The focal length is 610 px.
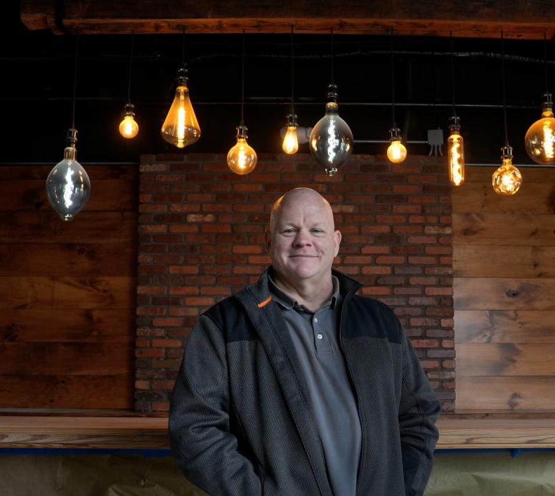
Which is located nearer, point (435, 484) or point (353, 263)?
point (435, 484)

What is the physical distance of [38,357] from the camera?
4.14m

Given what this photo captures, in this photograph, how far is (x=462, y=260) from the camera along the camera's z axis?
164 inches

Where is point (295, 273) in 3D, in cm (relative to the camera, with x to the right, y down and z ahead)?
(4, 6, 145)

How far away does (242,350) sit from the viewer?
1333 mm

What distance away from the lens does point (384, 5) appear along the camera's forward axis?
242cm

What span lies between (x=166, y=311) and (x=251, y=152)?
1.58 meters

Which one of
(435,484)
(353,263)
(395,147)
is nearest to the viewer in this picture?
(435,484)

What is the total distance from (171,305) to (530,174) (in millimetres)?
2652

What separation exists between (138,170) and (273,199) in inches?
39.1

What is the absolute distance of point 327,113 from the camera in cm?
221

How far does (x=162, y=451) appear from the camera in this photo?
1934mm

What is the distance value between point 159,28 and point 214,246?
178cm

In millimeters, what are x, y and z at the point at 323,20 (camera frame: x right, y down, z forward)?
(183, -902, 2427)

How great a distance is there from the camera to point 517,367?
4.06 metres

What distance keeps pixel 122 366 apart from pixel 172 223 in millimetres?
1031

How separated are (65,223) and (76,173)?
84.9 inches

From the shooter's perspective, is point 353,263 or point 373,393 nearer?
point 373,393

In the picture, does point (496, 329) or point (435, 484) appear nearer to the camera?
point (435, 484)

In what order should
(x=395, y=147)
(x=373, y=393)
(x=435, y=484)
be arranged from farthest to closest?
(x=395, y=147) → (x=435, y=484) → (x=373, y=393)

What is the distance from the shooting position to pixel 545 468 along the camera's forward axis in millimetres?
1999

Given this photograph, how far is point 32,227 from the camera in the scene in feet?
14.0

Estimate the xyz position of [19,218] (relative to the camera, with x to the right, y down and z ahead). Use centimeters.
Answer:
(-181, -21, 429)
